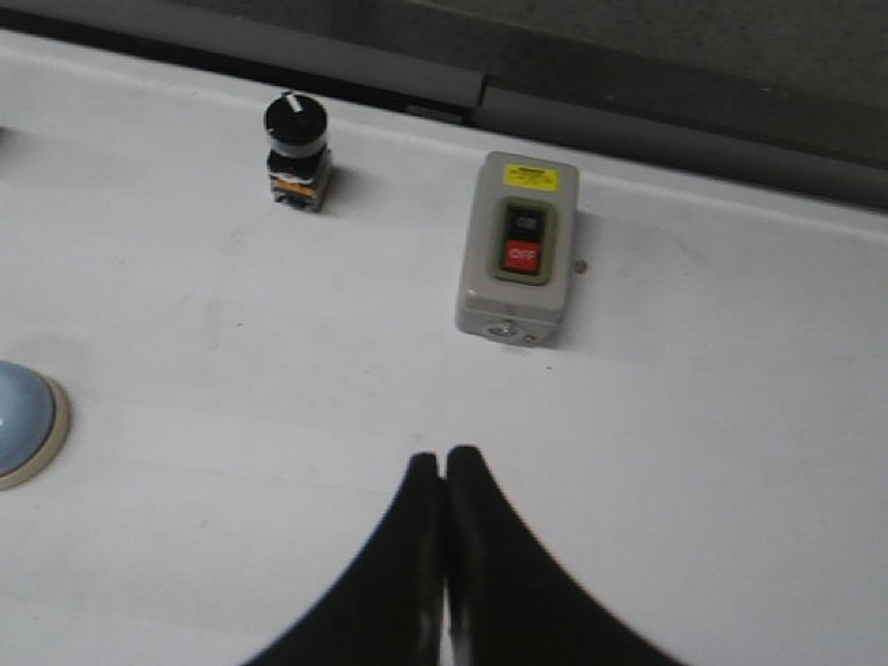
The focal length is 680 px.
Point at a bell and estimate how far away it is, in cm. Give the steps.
Location: (25, 422)
Endpoints: (36, 372), (36, 476)
Apparent span = 476 - 372 = 104 px
Real span ≈ 5.1 cm
Depth = focal length * real span / apparent span = 680 * 5.1 / 104 = 33.3 cm
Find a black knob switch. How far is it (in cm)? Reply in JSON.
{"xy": [296, 150], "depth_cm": 37.5}
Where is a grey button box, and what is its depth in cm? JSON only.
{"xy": [518, 247], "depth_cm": 37.4}
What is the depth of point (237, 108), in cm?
45.4
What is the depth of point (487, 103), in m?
0.460
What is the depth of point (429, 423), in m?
0.381
